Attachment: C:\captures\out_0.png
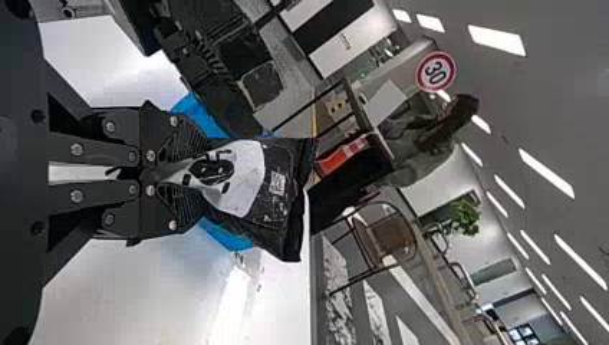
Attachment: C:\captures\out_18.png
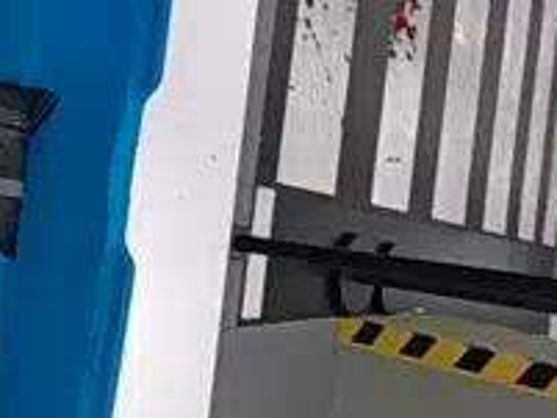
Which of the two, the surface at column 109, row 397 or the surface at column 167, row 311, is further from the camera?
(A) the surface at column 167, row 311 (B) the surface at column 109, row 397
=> (A) the surface at column 167, row 311
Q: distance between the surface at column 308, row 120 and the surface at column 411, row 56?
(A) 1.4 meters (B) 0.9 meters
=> (B) 0.9 meters
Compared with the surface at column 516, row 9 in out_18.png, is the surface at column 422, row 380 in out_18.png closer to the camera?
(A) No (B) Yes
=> (B) Yes
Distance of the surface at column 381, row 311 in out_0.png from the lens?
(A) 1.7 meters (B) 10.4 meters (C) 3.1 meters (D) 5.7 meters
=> (C) 3.1 meters
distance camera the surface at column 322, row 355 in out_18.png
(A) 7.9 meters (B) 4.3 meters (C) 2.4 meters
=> (C) 2.4 meters
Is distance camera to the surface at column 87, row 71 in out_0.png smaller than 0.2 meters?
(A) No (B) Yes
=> (A) No
